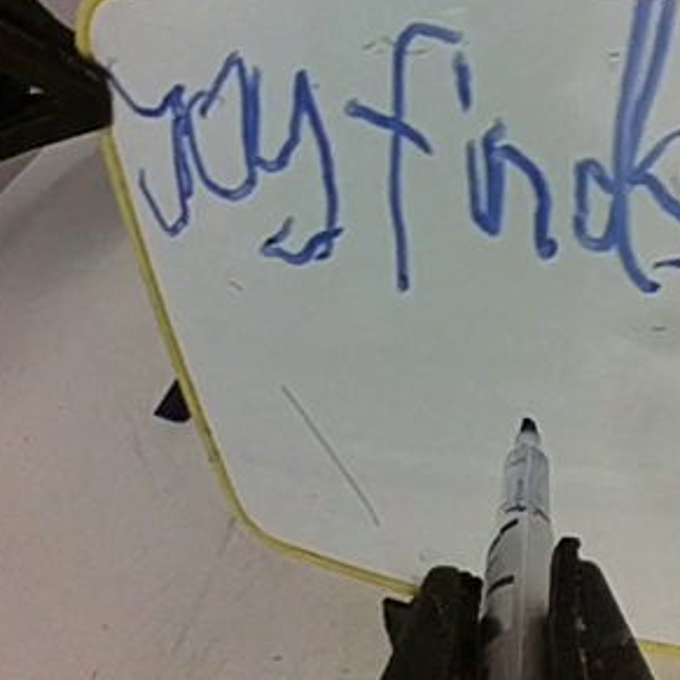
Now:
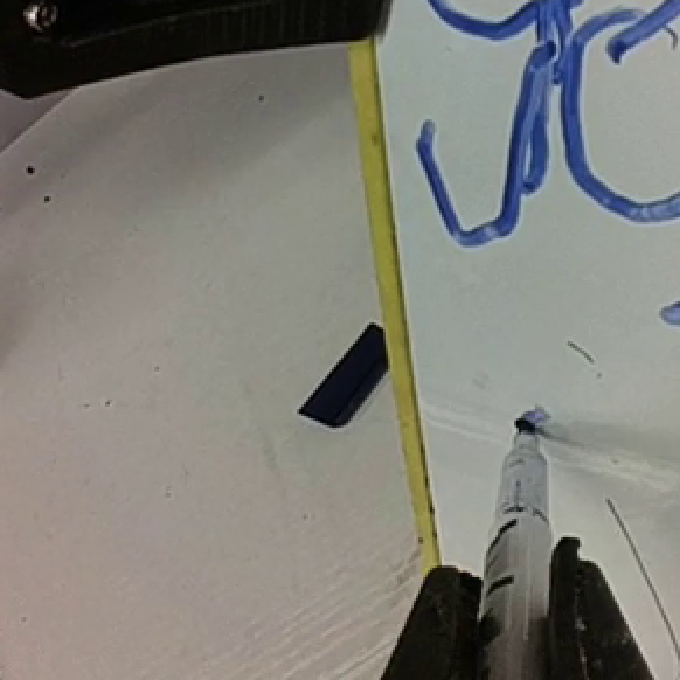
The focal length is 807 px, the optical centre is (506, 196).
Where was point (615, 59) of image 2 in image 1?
[204, 117]
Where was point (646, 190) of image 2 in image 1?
[233, 182]
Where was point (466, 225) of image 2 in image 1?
[169, 224]
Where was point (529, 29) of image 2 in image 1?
[169, 109]
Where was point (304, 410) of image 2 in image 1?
[158, 412]
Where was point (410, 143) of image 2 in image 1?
[136, 183]
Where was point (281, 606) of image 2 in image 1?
[152, 556]
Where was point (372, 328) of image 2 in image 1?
hidden
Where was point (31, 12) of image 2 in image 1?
out of view
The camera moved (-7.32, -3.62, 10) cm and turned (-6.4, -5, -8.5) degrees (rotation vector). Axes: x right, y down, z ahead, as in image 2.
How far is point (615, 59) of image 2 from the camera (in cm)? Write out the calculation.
Match in image 1: (204, 117)
Lens distortion: too large to triangulate
Depth by eye: about 11.0 cm
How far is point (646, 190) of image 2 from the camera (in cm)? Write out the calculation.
Match in image 1: (233, 182)
Lens distortion: too large to triangulate
Depth by eye: about 11.6 cm
